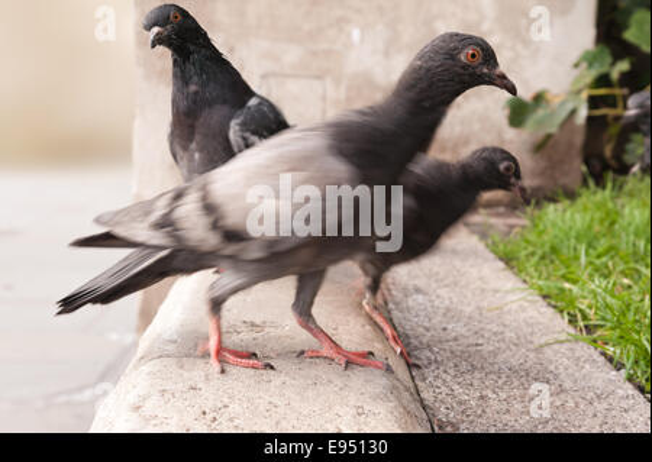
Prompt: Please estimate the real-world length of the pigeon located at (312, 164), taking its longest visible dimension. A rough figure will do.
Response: 12 in

